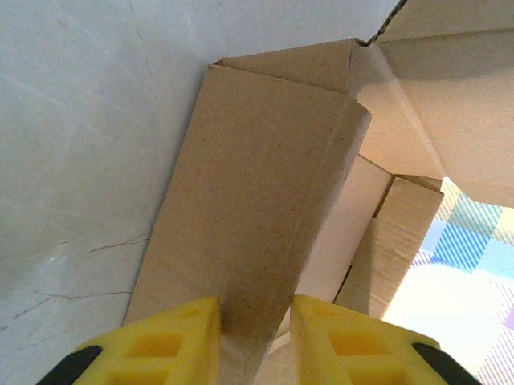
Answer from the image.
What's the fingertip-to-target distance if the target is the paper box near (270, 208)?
The paper box near (270, 208) is 31 millimeters away.
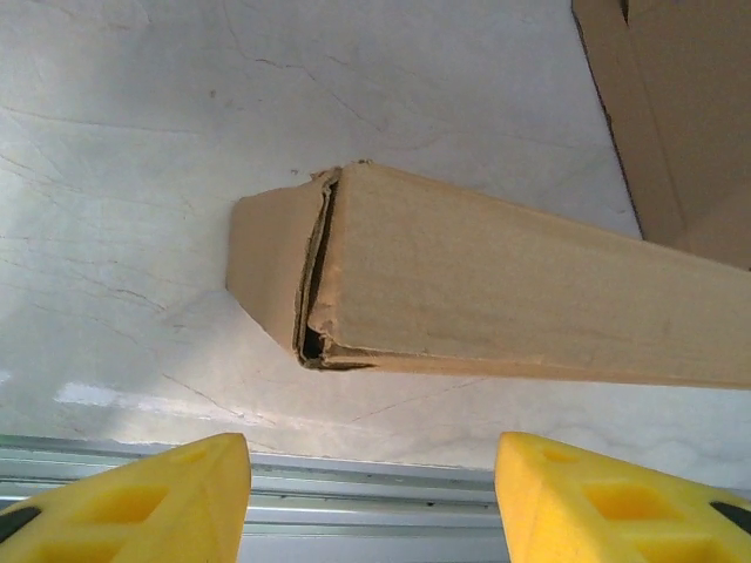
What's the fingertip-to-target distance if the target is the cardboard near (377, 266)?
The cardboard near (377, 266) is 48 millimeters away.
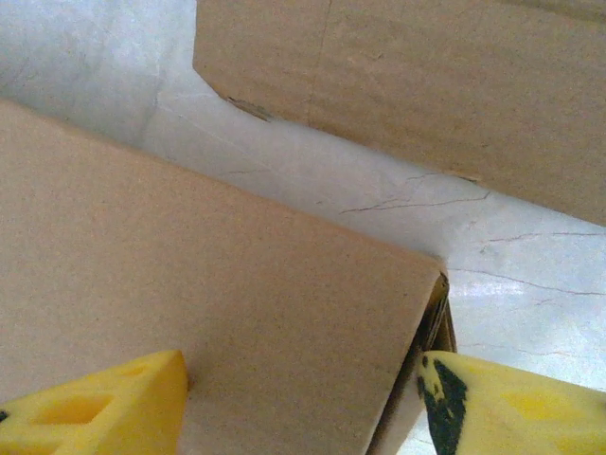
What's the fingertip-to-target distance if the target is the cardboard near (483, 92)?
The cardboard near (483, 92) is 91 millimeters away.
